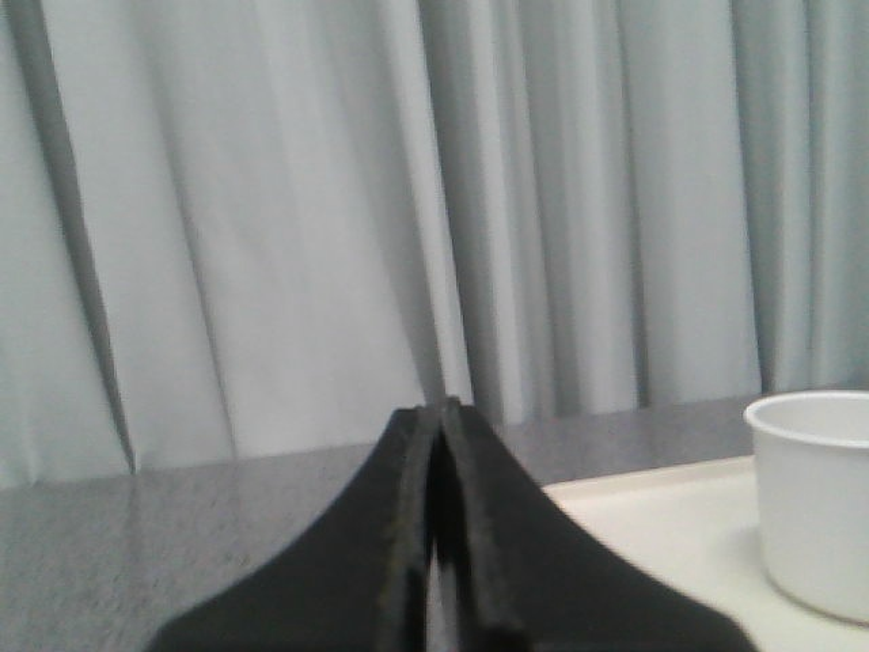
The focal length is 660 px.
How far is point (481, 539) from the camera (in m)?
0.076
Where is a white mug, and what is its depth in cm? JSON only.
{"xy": [824, 492], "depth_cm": 29.9}
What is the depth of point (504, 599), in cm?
6.2
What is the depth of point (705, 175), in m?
0.685
